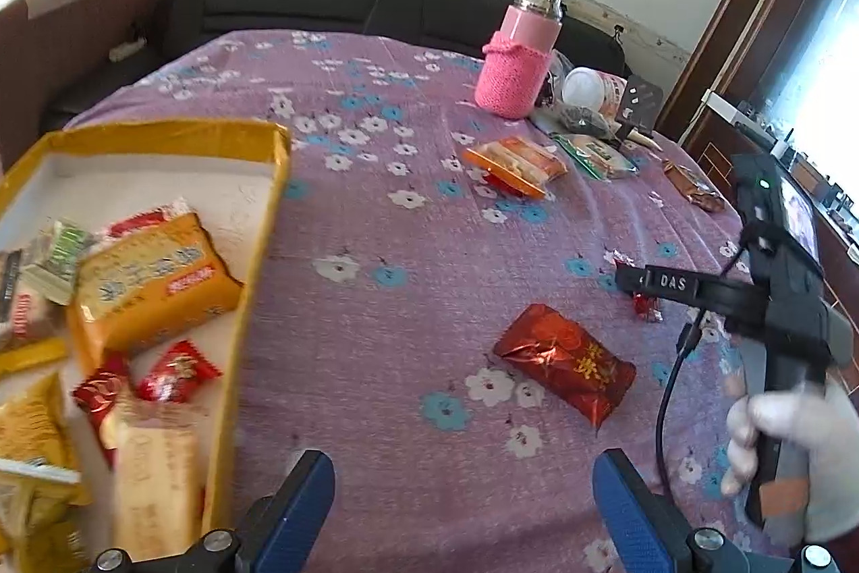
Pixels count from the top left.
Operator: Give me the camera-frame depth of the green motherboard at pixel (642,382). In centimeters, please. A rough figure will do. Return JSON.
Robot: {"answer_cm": null}
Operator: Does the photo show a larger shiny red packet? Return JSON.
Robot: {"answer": true}
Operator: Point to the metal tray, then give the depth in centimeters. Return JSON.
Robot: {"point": null, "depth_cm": null}
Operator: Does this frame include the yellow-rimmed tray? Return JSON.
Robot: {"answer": true}
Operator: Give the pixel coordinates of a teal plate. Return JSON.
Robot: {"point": null}
